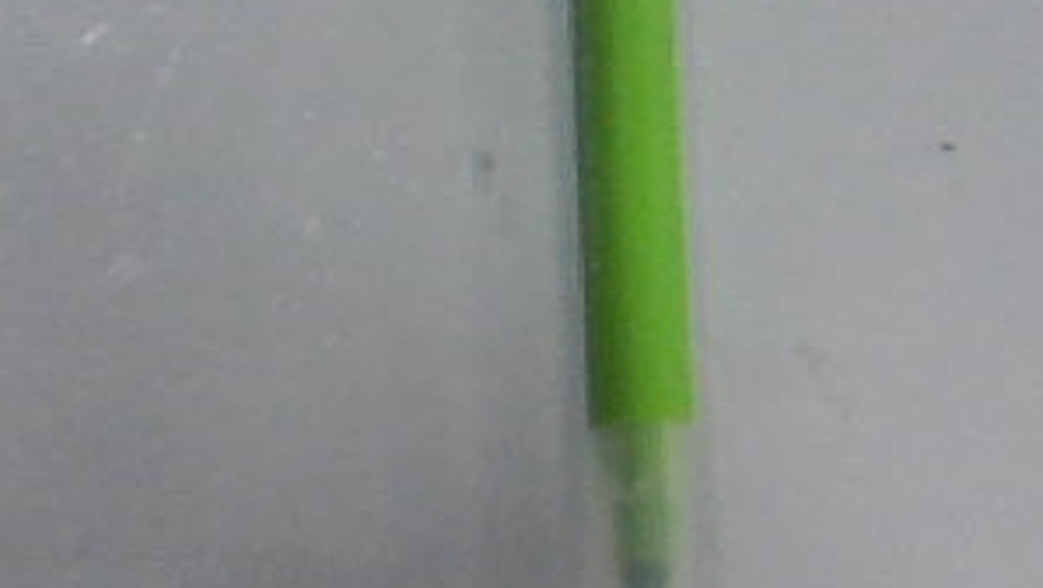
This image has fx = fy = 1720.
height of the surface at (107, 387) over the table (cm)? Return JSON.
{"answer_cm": 0.0}
